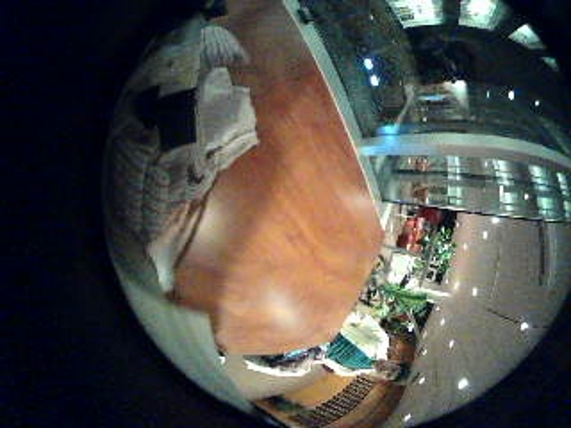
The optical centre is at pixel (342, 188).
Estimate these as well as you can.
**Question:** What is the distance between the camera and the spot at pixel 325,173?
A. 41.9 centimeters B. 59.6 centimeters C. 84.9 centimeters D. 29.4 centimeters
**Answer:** D

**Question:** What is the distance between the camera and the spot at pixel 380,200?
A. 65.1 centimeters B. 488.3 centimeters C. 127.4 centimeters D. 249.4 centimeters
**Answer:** C

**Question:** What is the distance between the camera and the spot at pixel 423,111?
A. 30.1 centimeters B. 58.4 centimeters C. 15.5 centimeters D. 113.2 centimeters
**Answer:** B

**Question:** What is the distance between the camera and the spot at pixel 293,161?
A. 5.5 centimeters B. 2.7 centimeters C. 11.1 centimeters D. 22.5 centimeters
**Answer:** D

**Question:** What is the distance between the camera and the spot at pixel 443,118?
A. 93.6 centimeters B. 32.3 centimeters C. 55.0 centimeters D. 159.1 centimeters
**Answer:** C

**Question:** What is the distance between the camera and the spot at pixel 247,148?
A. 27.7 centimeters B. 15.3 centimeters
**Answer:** B

